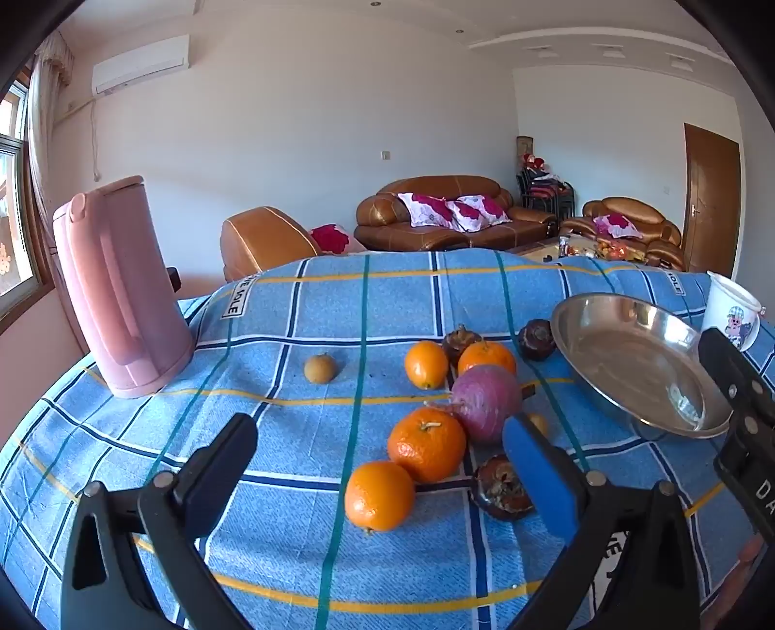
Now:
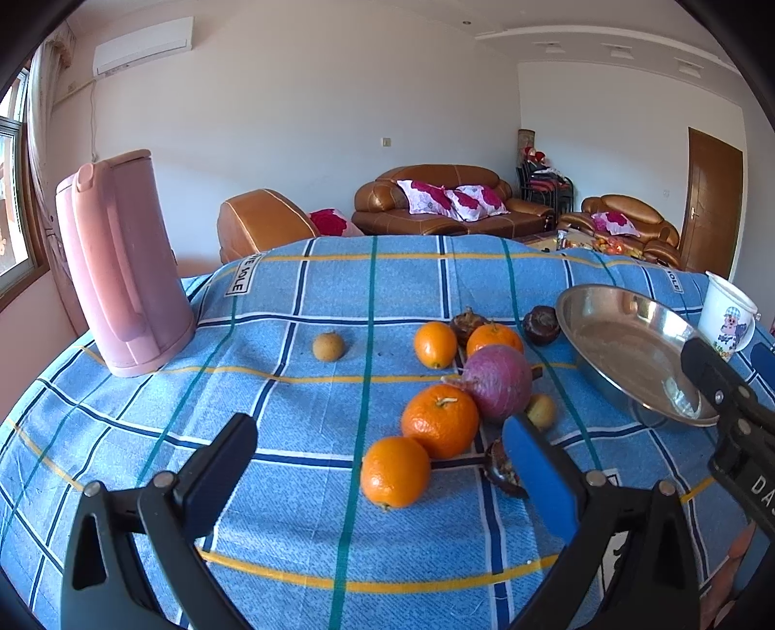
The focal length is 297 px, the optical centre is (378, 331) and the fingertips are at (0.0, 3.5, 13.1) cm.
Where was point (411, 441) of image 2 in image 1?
[395, 465]
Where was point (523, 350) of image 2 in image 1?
[515, 367]
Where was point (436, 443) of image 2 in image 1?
[420, 467]
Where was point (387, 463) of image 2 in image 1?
[369, 488]
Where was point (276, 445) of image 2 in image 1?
[267, 468]
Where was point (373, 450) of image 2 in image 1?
[356, 475]
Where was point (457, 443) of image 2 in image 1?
[442, 468]
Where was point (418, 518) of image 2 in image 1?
[403, 541]
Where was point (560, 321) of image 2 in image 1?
[555, 335]
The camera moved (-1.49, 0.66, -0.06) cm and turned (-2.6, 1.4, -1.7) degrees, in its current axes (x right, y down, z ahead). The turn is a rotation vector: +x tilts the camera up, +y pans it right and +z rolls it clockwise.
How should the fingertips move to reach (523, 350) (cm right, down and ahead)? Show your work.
Same point in image 1: (515, 367)
Lens distortion: too large to triangulate
Depth ≈ 22.4 cm
Right of the camera ≈ 11.9 cm
Down from the camera ≈ 1.5 cm
From the fingertips = (right, down, depth) - fingertips = (11.9, 1.5, 22.4) - (0.0, 3.5, 13.1) = (11.9, -2.0, 9.3) cm
Between the fingers? no
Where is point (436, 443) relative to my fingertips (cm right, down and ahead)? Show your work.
Same point in image 1: (420, 467)
Lens distortion: small
Without the rotation = (420, 467) rotated by (2.6, -1.4, 1.7) degrees = (408, 452)
Disparity in x = 408 - 436 = -28 px
Pixels from centre = 408 - 378 = 30 px
Depth = (focal length × move right - pixels from centre × move ahead) / disparity = (297 × (-1.49) - 30 × (-0.06)) / (-28) = (-442.53 - (-1.8)) / (-28) = -440.73 / (-28) = 15.7 cm
Right of the camera ≈ 3.3 cm
Down from the camera ≈ 6.3 cm
From the fingertips = (right, down, depth) - fingertips = (3.3, 6.3, 15.7) - (0.0, 3.5, 13.1) = (3.3, 2.8, 2.6) cm
Between the fingers? no
